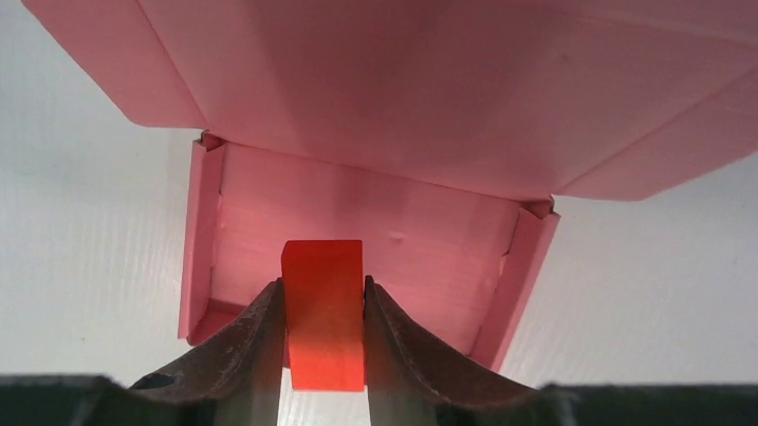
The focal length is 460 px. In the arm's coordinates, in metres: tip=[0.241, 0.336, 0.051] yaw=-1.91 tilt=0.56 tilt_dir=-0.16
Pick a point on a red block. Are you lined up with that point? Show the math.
Red block: pixel (325, 332)
Spot straight below the gripper: (324, 289)
Error right in the image: about 0.002 m
Error up in the image: about -0.008 m
Image right, in the arm's axes = (cos(yaw), sin(yaw)) = (cos(-1.91), sin(-1.91)) = (-0.333, -0.943)
Image up, in the arm's axes = (-sin(yaw), cos(yaw)) = (0.943, -0.333)
Move = error right * image right + error up * image up = 0.002 * (-0.333, -0.943) + (-0.008) * (0.943, -0.333) = (-0.008, 0.001) m
Target = tip + move = (0.241, 0.336) + (-0.008, 0.001) = (0.233, 0.337) m
Distance to move = sqrt((-0.008)^2 + 0.001^2) = 0.008 m
Lined up (within 0.02 m)? 0.008 < 0.02, so yes
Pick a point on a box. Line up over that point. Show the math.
Box: pixel (352, 223)
Spot straight below the gripper: (324, 289)
Error right in the image: about 0.007 m
Error up in the image: about 0.010 m
Image right, in the arm's axes = (cos(yaw), sin(yaw)) = (cos(-1.91), sin(-1.91)) = (-0.333, -0.943)
Image up, in the arm's axes = (-sin(yaw), cos(yaw)) = (0.943, -0.333)
Move = error right * image right + error up * image up = 0.007 * (-0.333, -0.943) + 0.010 * (0.943, -0.333) = (0.007, -0.010) m
Target = tip + move = (0.241, 0.336) + (0.007, -0.010) = (0.248, 0.326) m
Distance to move = sqrt(0.007^2 + (-0.010)^2) = 0.012 m
Already lined up (within 0.02 m)? 0.012 < 0.02, so yes
